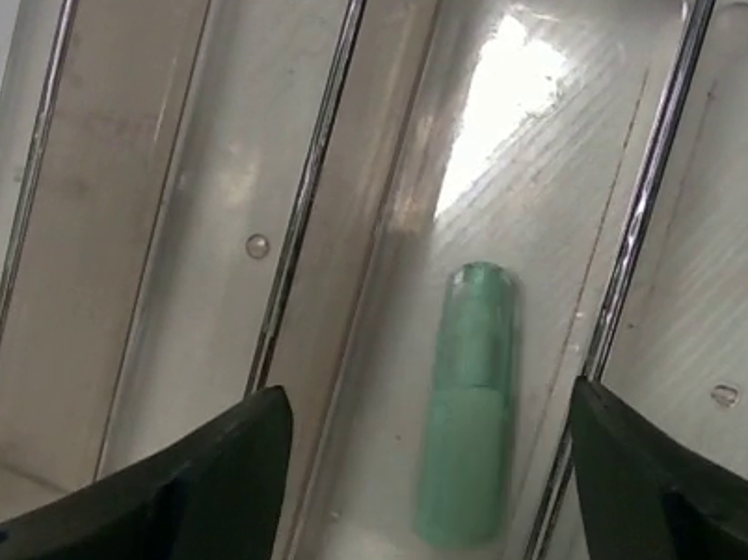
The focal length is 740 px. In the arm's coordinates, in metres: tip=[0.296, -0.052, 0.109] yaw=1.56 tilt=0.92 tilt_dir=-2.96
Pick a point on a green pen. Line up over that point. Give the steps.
Green pen: at (466, 412)
Spot straight below the gripper: (503, 374)
Offset right in the picture ≈ -0.011 m
Offset up in the picture ≈ -0.011 m
Picture right, in the arm's axes = (cos(yaw), sin(yaw)) = (cos(1.56), sin(1.56)) = (0.011, 1.000)
Picture up, in the arm's axes = (-sin(yaw), cos(yaw)) = (-1.000, 0.011)
Move = offset right × picture right + offset up × picture up = -0.011 × (0.011, 1.000) + (-0.011) × (-1.000, 0.011) = (0.011, -0.011) m
Target = tip + move = (0.296, -0.052) + (0.011, -0.011) = (0.307, -0.063) m
Length of the move = √(0.011² + (-0.011)²) = 0.016 m
Lined up already (within 0.02 m)? 0.016 < 0.02, so yes
